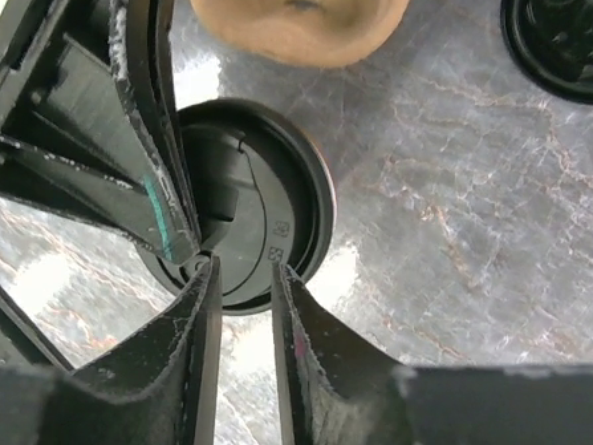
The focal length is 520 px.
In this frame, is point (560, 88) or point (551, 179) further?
point (551, 179)

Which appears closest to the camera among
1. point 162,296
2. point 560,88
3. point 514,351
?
point 560,88

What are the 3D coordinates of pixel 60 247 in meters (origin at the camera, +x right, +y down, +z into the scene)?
(-0.159, 0.017, 0.337)

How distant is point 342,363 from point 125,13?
0.093m

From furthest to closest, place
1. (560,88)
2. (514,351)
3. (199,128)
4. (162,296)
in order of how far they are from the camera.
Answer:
(162,296)
(514,351)
(560,88)
(199,128)

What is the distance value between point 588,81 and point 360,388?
23.6cm

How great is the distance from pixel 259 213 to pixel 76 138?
69 mm

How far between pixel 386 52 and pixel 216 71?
0.095 m

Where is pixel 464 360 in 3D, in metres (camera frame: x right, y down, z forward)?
(0.095, 0.078, 0.305)

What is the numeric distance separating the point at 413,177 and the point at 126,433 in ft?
0.827

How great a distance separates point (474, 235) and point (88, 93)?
21.5 cm

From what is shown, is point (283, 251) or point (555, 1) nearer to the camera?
point (283, 251)

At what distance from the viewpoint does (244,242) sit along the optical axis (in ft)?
0.641

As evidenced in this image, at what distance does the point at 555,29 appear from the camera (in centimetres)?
25.3

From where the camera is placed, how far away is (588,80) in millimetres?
248

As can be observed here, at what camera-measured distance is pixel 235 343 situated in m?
0.329

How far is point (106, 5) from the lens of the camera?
0.130 meters

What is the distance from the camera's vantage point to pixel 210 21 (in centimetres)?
24.3

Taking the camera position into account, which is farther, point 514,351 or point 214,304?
point 514,351

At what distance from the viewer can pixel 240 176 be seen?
0.189 metres

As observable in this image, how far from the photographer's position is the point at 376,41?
9.17 inches

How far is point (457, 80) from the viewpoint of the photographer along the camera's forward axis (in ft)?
0.890

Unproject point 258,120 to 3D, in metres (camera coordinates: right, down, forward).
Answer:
(-0.015, -0.039, 0.194)
